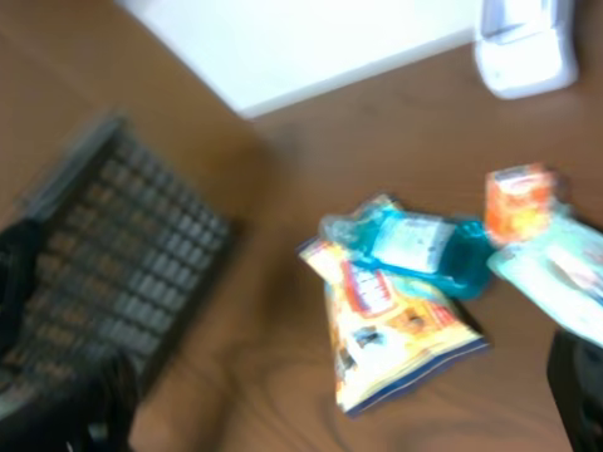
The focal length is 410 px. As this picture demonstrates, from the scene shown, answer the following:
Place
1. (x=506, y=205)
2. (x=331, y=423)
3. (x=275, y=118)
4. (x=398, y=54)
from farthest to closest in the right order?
(x=275, y=118)
(x=398, y=54)
(x=331, y=423)
(x=506, y=205)

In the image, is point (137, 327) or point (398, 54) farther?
point (398, 54)

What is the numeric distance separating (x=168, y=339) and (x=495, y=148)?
527 millimetres

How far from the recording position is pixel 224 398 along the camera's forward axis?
518 millimetres

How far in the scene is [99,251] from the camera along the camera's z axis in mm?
559

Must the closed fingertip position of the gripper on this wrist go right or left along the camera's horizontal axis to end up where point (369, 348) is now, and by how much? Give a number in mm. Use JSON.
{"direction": "right", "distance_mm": 55}

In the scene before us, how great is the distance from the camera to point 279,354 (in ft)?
1.614

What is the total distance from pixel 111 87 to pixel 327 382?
2.730 ft

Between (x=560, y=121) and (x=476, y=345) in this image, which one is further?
(x=560, y=121)

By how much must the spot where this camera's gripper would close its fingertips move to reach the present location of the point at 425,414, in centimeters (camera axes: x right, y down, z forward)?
(9.7, 12.3, 23.7)

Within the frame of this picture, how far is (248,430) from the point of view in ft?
1.512

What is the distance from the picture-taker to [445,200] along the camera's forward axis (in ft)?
1.465

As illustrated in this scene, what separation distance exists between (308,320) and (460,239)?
210 mm

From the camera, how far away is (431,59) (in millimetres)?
619

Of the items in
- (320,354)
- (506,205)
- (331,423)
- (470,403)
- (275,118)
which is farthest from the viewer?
(275,118)

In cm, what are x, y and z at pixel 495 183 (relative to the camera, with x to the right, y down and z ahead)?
(18.5, -4.0, 37.5)

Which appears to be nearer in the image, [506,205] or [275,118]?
[506,205]

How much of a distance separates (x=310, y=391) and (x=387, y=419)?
0.101m

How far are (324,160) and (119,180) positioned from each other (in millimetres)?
305

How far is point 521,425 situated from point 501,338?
0.066 metres

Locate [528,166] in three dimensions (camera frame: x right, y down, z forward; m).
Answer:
(0.229, -0.060, 0.393)

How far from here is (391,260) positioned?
1.280 ft

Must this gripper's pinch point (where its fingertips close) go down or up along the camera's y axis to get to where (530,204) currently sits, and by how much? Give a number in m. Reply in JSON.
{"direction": "up", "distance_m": 0.053}

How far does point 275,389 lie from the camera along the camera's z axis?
0.466 meters

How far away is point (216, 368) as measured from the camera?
56.2cm

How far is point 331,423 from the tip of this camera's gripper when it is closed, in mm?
335

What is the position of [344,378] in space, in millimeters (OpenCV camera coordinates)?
(40, 138, 367)
